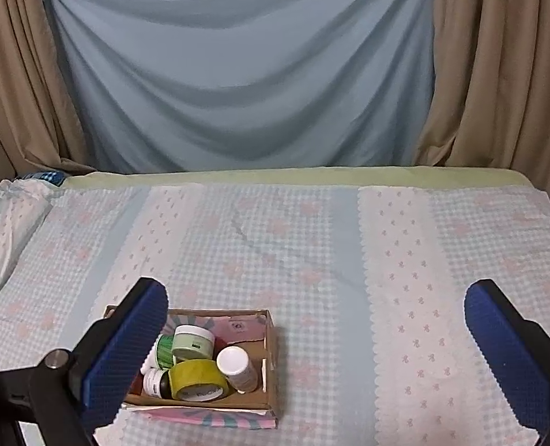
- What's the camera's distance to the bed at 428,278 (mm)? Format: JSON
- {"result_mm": 642}
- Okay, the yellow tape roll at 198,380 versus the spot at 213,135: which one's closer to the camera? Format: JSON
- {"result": "yellow tape roll at 198,380"}
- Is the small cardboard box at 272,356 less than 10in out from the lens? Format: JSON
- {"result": false}
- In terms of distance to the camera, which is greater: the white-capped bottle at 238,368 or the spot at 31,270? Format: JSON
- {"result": "spot at 31,270"}
